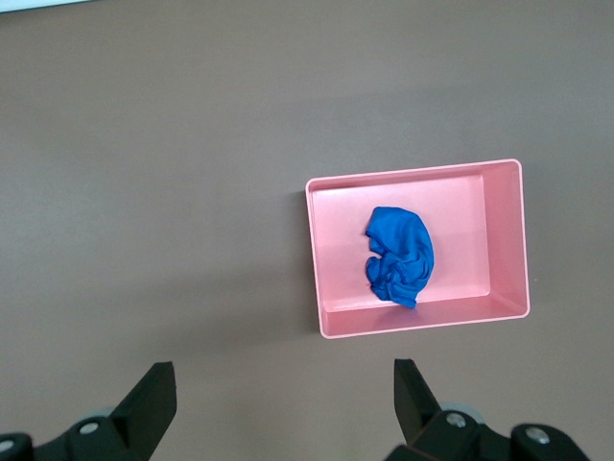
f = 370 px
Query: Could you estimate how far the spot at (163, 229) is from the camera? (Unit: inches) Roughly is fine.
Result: Somewhere near 26in.
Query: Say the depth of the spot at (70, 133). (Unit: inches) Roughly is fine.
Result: Roughly 25in from the viewpoint.
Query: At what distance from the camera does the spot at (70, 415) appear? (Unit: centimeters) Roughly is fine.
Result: Roughly 68cm.
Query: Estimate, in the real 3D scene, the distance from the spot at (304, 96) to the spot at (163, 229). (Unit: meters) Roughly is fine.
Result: I'd say 0.33m.
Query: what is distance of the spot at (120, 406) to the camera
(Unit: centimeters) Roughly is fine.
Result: Estimated at 12cm.
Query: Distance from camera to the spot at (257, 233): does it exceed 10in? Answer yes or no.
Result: Yes
